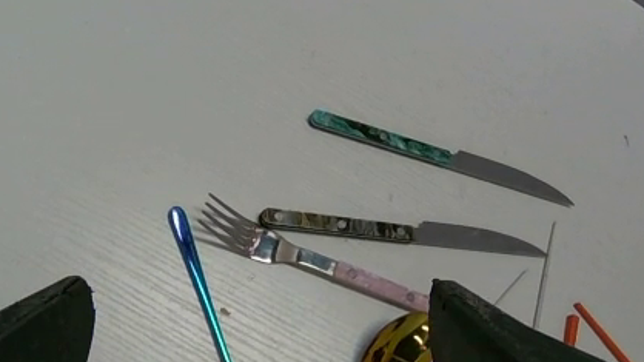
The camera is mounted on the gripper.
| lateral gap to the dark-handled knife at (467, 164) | Right 6.0 inches |
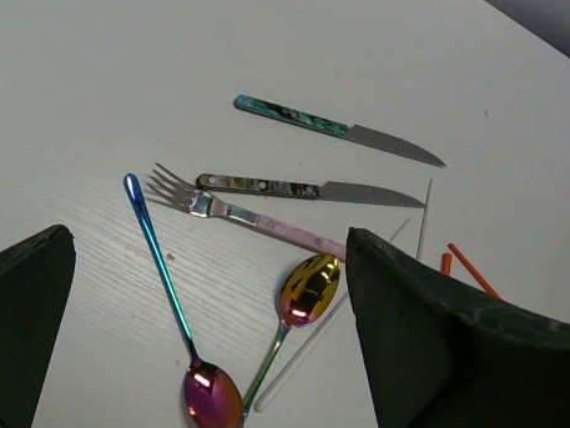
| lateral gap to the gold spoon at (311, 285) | Right 2.9 inches |
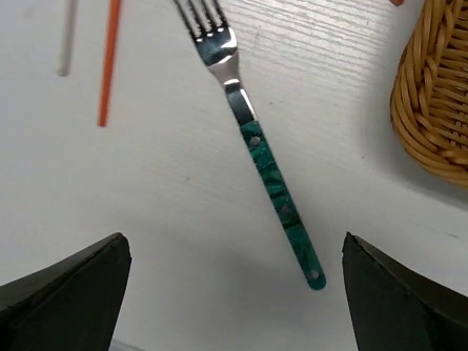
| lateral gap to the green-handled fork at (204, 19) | Left 0.9 inches |
